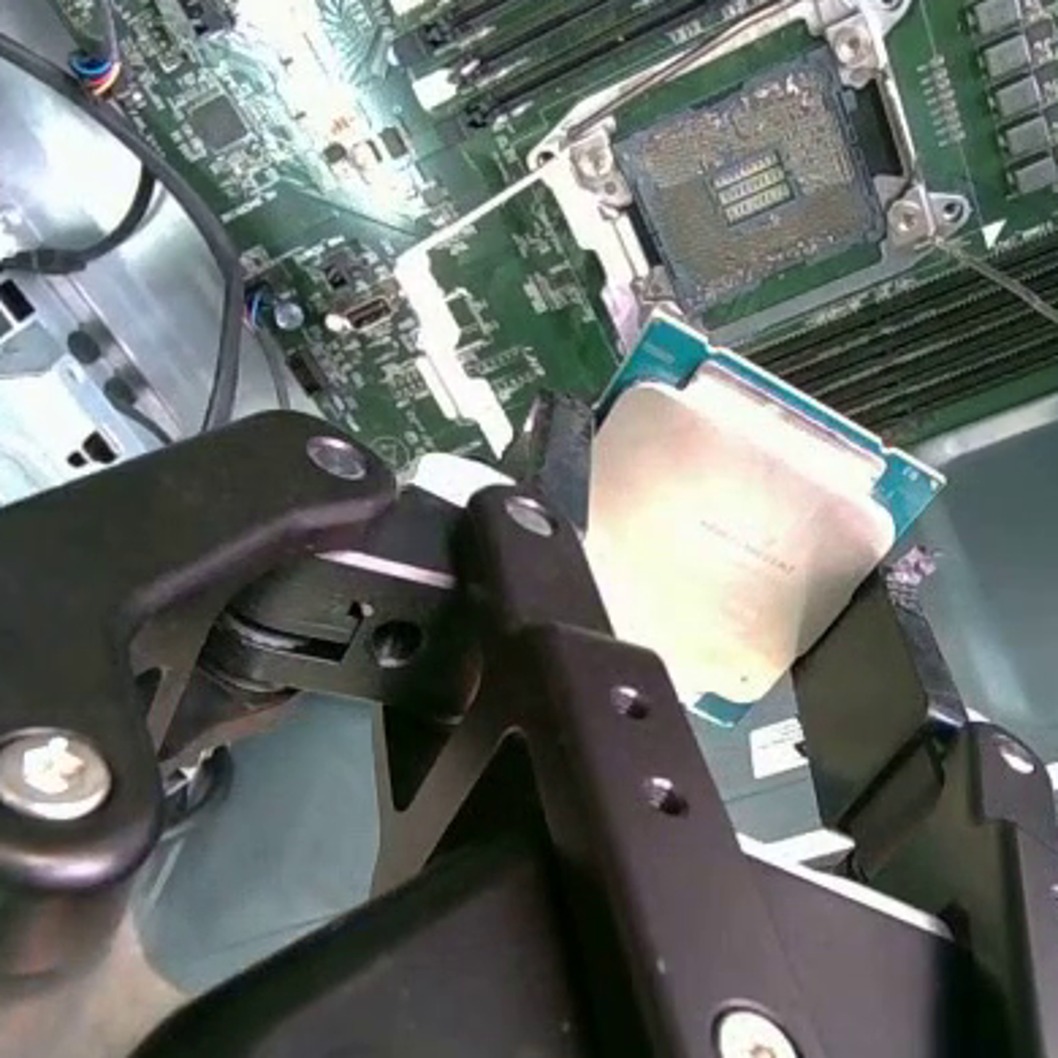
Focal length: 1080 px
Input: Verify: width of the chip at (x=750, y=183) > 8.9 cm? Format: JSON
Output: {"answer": false}
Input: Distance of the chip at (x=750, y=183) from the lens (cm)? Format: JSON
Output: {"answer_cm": 28}
